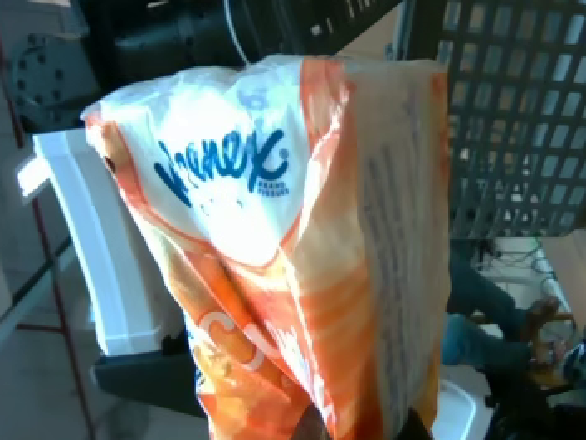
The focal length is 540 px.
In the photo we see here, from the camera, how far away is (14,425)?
3.904 m

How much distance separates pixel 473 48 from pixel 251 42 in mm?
252

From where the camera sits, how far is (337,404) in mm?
71

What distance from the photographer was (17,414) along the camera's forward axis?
393.4 centimetres

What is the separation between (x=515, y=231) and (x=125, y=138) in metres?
0.590

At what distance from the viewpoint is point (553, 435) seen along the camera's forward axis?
463mm

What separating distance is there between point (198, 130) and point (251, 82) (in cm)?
1.0

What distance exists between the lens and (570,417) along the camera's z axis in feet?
1.549

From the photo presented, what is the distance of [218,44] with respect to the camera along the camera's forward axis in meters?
0.322

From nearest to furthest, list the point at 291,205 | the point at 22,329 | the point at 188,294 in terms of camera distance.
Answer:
the point at 291,205 < the point at 188,294 < the point at 22,329

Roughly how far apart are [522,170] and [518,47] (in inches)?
5.36

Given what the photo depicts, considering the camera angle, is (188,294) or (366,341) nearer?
(366,341)

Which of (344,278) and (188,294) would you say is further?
(188,294)

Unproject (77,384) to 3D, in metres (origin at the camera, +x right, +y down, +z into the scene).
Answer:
(-1.643, 1.279, 4.432)

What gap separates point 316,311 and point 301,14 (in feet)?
0.874

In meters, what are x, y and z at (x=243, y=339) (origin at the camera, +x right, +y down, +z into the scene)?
(-0.008, 0.020, 0.091)

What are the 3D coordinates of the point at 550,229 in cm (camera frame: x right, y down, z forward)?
(30.2, 1.1, 59.4)

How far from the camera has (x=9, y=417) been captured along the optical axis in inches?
152.53

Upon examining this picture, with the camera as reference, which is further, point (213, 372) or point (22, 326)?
point (22, 326)

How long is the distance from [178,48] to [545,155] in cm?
39.1

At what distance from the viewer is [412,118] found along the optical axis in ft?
0.240

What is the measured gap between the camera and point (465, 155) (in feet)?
1.777

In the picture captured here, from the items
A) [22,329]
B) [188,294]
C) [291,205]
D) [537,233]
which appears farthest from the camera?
[22,329]
